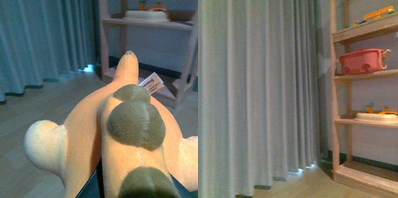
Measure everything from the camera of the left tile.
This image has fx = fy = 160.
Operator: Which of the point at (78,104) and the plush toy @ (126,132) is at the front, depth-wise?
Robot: the plush toy @ (126,132)
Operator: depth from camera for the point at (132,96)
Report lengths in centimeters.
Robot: about 8.2 centimetres
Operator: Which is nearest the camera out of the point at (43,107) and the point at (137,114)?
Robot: the point at (137,114)
